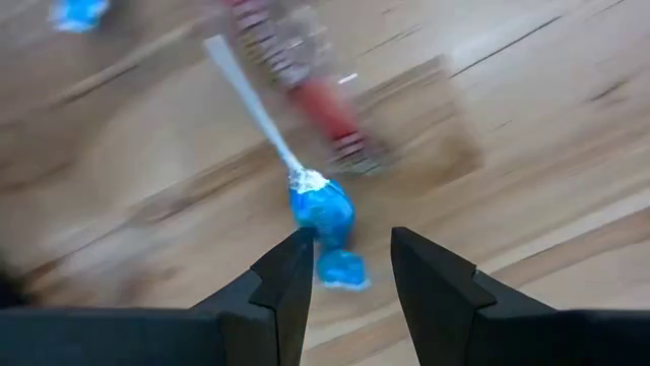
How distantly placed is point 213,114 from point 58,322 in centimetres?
8.8

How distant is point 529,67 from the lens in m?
0.111

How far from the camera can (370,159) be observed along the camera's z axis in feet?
0.388

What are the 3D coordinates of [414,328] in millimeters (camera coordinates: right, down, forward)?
(23, 38, 87)

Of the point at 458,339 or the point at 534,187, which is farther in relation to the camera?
the point at 534,187

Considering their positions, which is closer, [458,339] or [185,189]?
[458,339]

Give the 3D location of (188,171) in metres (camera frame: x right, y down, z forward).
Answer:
(-0.050, -0.005, 0.118)

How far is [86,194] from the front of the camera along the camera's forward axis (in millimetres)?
120

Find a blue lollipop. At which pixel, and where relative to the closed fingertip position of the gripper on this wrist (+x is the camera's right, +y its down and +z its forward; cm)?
(324, 211), offset (-1.1, -1.0, 0.2)

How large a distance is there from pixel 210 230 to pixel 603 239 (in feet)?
0.512

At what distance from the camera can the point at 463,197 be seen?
12.4 centimetres

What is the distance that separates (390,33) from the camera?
10.7 centimetres

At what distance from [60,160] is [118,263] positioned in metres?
0.044

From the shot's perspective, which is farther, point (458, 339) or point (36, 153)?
point (36, 153)

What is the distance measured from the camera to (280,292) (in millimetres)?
62

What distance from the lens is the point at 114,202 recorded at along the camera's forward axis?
121 millimetres

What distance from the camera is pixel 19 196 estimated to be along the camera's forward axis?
0.119 meters

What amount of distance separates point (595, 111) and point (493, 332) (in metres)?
0.105
